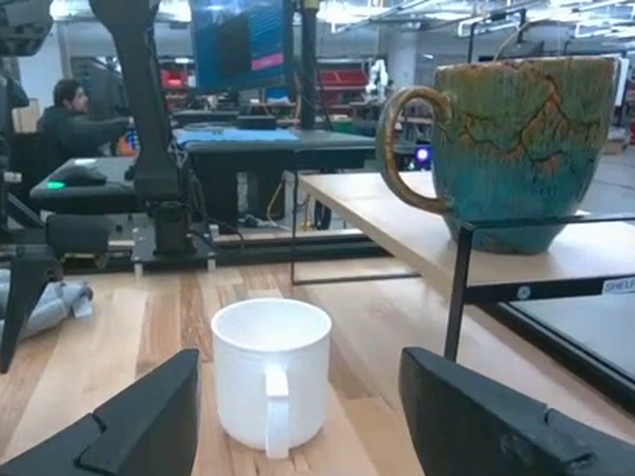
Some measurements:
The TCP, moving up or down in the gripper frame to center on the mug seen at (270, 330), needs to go 12 cm down.
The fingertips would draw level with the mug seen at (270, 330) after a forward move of 26 cm.
